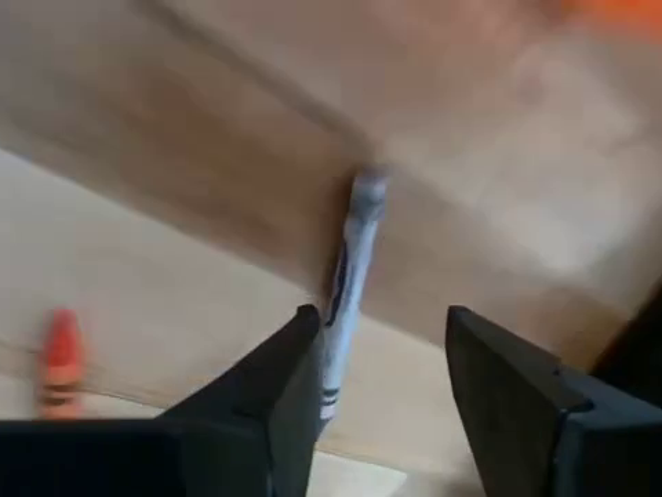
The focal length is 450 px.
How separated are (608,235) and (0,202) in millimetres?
181

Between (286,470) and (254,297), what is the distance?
6.3 cm

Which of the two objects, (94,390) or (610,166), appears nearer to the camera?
(94,390)

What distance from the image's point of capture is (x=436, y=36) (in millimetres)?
110

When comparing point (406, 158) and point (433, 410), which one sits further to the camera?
point (433, 410)

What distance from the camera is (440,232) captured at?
0.441 ft

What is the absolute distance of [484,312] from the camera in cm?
15.3

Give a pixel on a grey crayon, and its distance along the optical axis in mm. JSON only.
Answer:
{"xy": [344, 311], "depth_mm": 135}

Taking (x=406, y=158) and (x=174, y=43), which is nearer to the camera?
(x=174, y=43)

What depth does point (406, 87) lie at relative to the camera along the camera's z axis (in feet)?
0.371

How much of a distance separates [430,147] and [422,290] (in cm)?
4.6

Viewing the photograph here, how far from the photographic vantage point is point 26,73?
0.090m

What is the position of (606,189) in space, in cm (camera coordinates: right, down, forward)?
(9.3, -2.0, 14.7)

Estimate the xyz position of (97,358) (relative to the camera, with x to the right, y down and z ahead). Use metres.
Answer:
(-0.061, 0.029, 0.119)

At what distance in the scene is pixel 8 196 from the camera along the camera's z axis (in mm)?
98

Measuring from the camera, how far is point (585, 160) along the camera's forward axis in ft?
0.457

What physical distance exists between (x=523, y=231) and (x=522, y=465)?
3.59 inches

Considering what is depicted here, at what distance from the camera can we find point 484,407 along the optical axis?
0.082m
